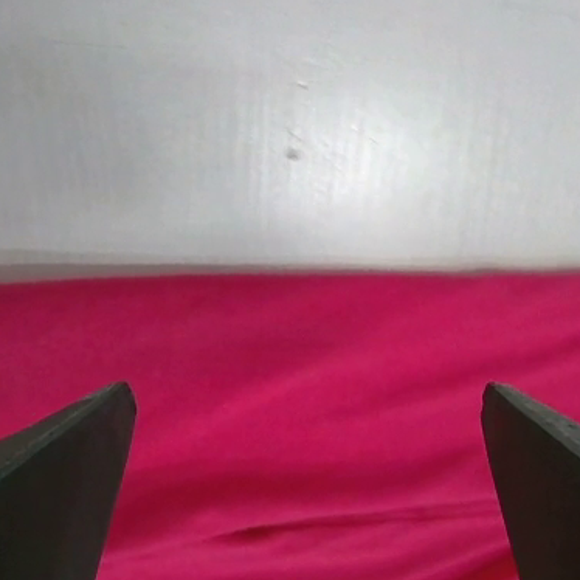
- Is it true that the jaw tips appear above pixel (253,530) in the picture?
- Yes.
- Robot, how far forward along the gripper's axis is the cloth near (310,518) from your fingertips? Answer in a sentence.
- The axial distance from the jaws to the cloth near (310,518) is 2.4 centimeters.
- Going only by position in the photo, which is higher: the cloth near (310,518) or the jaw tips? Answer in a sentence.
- The jaw tips are higher in the photo.
